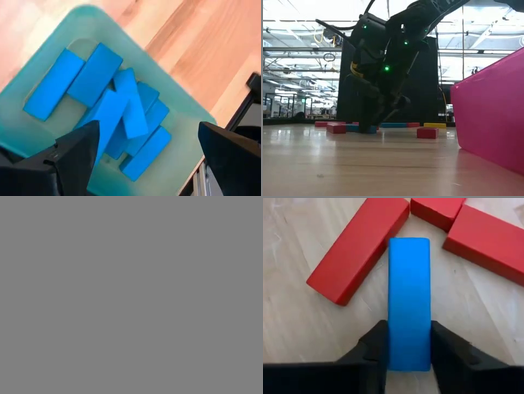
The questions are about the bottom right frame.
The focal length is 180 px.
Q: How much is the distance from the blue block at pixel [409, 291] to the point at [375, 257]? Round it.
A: 0.03 m
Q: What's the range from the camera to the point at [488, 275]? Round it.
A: 0.11 m
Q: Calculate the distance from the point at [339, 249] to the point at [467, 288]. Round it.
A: 0.08 m
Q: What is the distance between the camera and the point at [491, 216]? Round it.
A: 0.10 m
